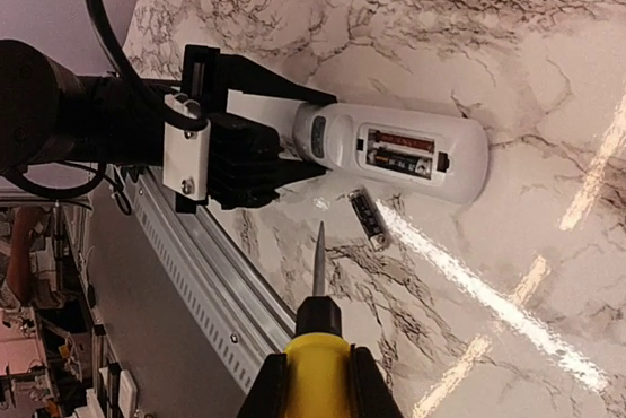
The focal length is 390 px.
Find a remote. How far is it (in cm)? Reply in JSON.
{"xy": [400, 151], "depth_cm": 21.1}
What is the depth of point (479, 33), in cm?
19.7
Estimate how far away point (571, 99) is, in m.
0.162
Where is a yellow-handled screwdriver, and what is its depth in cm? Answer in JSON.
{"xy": [318, 355], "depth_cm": 8.7}
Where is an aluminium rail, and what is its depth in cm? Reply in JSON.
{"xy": [215, 287], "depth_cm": 38.7}
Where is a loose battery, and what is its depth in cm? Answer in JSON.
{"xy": [369, 217], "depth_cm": 24.4}
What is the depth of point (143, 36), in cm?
56.9
